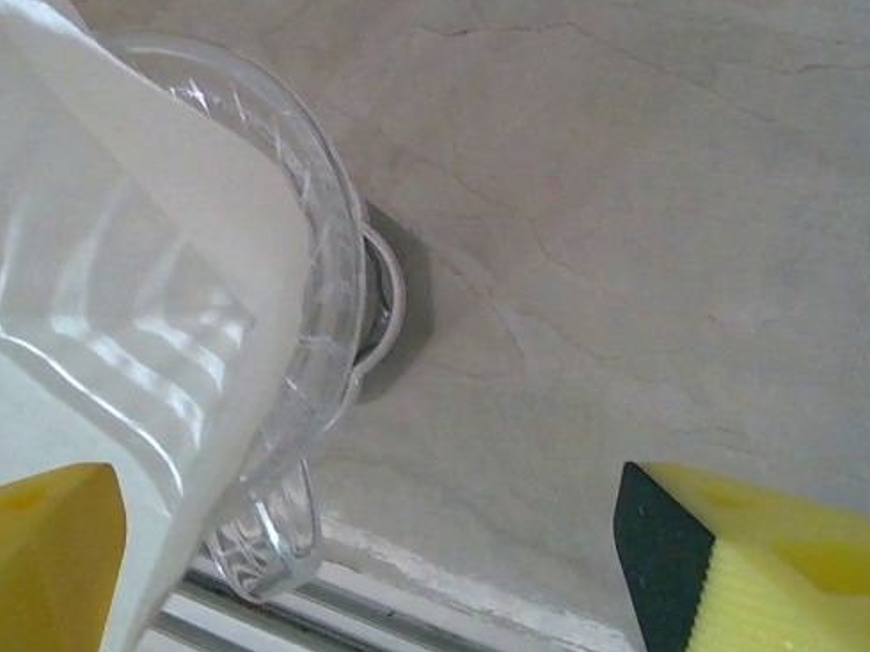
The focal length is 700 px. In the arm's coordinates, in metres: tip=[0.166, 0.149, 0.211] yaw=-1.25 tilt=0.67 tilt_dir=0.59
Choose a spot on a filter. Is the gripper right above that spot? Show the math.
Filter: at (15, 269)
Going straight down, the gripper lands at: (473, 407)
Error right in the picture ≈ -0.086 m
Error up in the picture ≈ 0.039 m
Picture right, in the arm's axes = (cos(yaw), sin(yaw)) = (cos(-1.25), sin(-1.25)) = (0.315, -0.949)
Picture up, in the arm's axes = (-sin(yaw), cos(yaw)) = (0.949, 0.315)
Move = error right · picture right + error up · picture up = -0.086 · (0.315, -0.949) + 0.039 · (0.949, 0.315) = (0.010, 0.094) m
Target = tip + move = (0.166, 0.149) + (0.010, 0.094) = (0.176, 0.243) m
Length of the move = √(0.010² + 0.094²) = 0.095 m
Lined up (within 0.02 m)? 0.095 ≥ 0.02, so no
